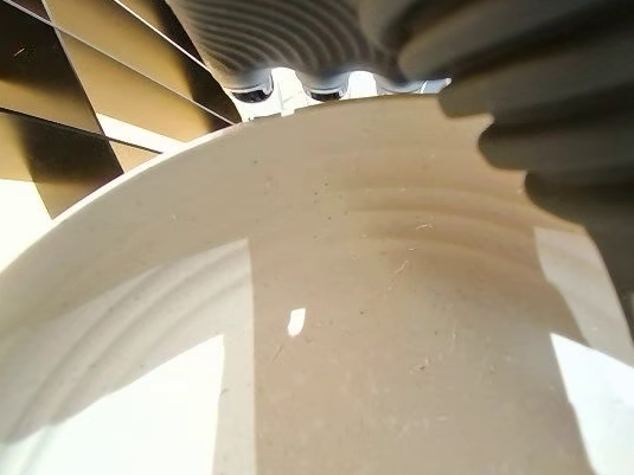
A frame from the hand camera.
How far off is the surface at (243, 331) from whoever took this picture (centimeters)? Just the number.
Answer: 11.4
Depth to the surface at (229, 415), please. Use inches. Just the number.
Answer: 4.0
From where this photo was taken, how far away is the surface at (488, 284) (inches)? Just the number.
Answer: 4.3
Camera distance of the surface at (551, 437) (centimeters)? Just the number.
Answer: 8.6
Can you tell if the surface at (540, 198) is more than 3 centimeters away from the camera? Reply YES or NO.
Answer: YES.
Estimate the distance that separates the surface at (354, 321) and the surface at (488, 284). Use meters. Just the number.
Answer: 0.042
